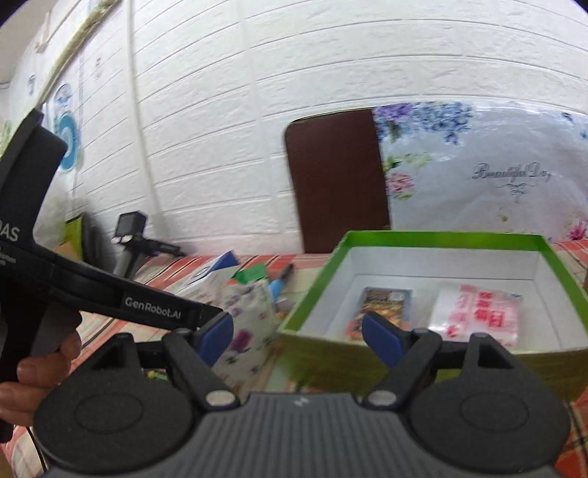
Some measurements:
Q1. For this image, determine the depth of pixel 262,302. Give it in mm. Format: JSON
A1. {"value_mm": 267}

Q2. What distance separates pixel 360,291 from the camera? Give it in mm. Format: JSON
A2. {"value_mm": 357}

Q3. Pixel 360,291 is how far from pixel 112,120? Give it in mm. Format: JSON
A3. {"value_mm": 760}

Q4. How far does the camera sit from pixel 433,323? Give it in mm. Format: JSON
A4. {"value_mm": 232}

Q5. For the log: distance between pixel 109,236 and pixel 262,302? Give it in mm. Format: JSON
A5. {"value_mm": 765}

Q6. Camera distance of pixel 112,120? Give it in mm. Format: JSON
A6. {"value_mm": 555}

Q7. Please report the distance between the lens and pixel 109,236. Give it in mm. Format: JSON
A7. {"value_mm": 738}

